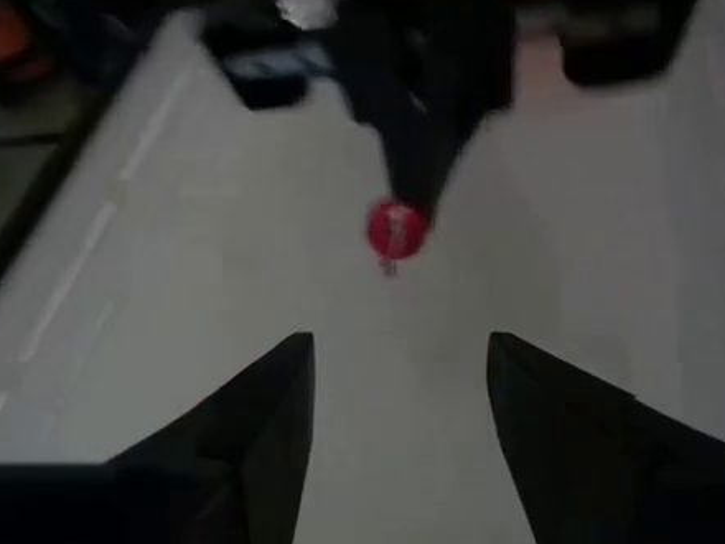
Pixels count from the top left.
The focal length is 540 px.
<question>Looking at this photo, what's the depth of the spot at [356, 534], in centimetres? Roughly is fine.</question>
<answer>Around 30 centimetres.</answer>
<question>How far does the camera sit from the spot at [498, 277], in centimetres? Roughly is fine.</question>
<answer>It's roughly 36 centimetres from the lens.</answer>
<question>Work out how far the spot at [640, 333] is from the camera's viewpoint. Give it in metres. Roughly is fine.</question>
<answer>0.31 metres from the camera.</answer>
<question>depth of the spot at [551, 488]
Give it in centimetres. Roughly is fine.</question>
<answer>The spot at [551, 488] sits about 8 centimetres away.</answer>
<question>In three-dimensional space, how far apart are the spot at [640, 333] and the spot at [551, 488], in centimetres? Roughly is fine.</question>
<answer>I'd say 27 centimetres.</answer>
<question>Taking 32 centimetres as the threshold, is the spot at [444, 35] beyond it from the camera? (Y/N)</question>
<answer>N</answer>
